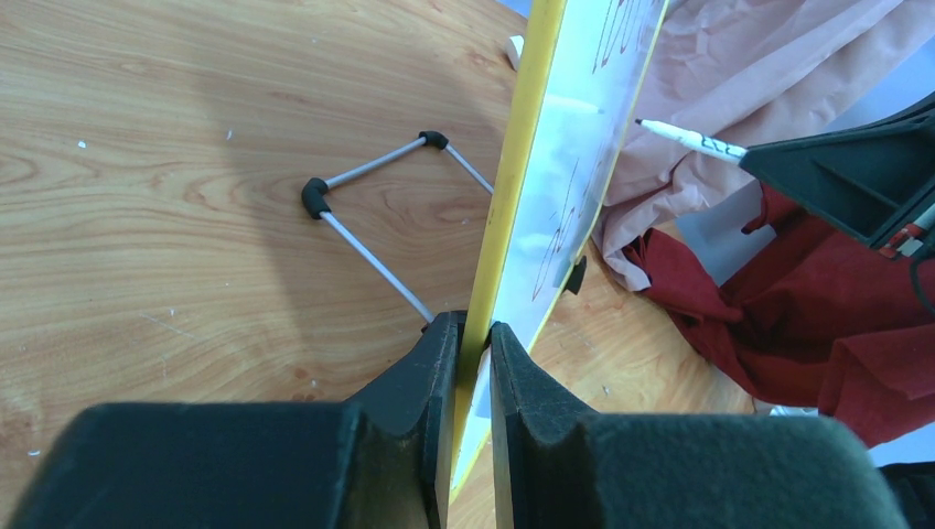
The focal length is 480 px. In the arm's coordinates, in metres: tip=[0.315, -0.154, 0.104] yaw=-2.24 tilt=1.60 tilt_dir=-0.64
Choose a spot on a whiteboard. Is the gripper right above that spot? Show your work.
Whiteboard: pixel (569, 32)
Spot straight below the gripper: (473, 328)
Gap right in the picture ≈ -0.037 m (as if seen from straight overhead; perspective puts the point's pixel right of the landing spot)
Gap up in the picture ≈ 0.021 m
Picture right, in the arm's axes = (cos(yaw), sin(yaw)) = (cos(-2.24), sin(-2.24)) = (-0.620, -0.784)
Picture up, in the arm's axes = (-sin(yaw), cos(yaw)) = (0.784, -0.620)
Move = gap right × picture right + gap up × picture up = -0.037 × (-0.620, -0.784) + 0.021 × (0.784, -0.620) = (0.039, 0.016) m
Target = tip + move = (0.315, -0.154) + (0.039, 0.016) = (0.354, -0.138) m
Length of the move = √(0.039² + 0.016²) = 0.042 m
Lined up (within 0.02 m)? 0.042 ≥ 0.02, so no
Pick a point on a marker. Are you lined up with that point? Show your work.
Marker: pixel (702, 143)
Spot straight below the gripper: (473, 328)
Gap right in the picture ≈ 0.129 m
Gap up in the picture ≈ 0.167 m
Picture right, in the arm's axes = (cos(yaw), sin(yaw)) = (cos(-2.24), sin(-2.24)) = (-0.620, -0.784)
Picture up, in the arm's axes = (-sin(yaw), cos(yaw)) = (0.784, -0.620)
Move = gap right × picture right + gap up × picture up = 0.129 × (-0.620, -0.784) + 0.167 × (0.784, -0.620) = (0.051, -0.205) m
Target = tip + move = (0.315, -0.154) + (0.051, -0.205) = (0.366, -0.359) m
Length of the move = √(0.051² + (-0.205)²) = 0.211 m
Lined up (within 0.02 m)? 0.211 ≥ 0.02, so no
